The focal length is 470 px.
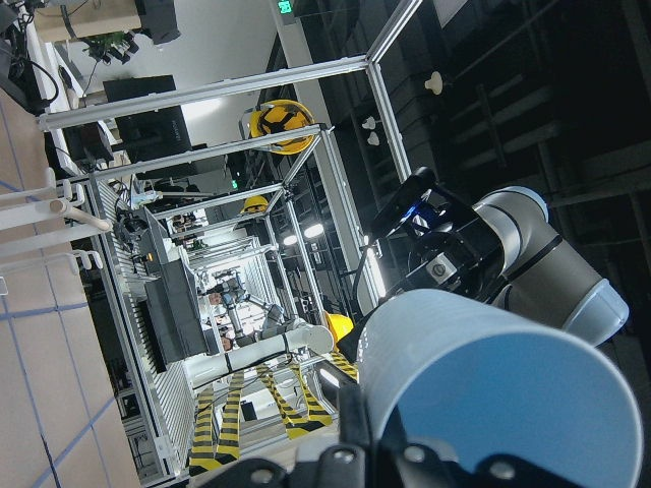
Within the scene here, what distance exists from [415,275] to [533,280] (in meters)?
0.212

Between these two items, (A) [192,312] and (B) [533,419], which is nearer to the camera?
(B) [533,419]

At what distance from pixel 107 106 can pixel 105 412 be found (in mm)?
762

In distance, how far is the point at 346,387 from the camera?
155mm

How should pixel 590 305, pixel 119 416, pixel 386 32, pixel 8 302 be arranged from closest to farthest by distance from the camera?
pixel 590 305, pixel 8 302, pixel 119 416, pixel 386 32

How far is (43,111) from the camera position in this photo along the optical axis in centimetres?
122.7

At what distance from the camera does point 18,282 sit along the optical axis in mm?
793

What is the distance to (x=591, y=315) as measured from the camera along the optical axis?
0.488 m

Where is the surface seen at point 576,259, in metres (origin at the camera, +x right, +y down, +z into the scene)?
(0.268, 0.015, 0.510)

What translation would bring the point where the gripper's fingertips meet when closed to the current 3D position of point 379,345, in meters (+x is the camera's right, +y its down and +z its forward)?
(0.006, -0.022, 0.010)

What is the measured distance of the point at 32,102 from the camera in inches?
45.87

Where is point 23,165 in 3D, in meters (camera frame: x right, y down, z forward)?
(-0.644, -0.171, 0.995)

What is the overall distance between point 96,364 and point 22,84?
700 mm

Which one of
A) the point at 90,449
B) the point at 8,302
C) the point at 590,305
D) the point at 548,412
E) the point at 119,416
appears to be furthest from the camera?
the point at 119,416

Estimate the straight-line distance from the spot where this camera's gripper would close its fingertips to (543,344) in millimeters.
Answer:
66

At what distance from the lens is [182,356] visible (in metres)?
1.931

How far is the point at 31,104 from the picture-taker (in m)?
1.157

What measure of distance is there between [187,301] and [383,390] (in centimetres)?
192.7

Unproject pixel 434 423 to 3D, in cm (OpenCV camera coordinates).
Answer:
(4.4, 7.4, 19.6)

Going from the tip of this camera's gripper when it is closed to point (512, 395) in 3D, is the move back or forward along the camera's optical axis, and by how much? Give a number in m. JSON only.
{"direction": "forward", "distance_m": 0.023}

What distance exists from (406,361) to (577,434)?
7.5 cm

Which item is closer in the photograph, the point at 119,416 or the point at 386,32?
the point at 119,416

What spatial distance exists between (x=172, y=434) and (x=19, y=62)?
4.594 ft

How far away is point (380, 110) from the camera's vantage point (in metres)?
1.459

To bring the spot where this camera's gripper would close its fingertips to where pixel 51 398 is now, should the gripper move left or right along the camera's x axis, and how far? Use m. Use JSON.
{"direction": "left", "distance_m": 0.478}

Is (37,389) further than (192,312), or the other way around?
(192,312)

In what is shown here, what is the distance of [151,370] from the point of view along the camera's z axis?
6.016 feet
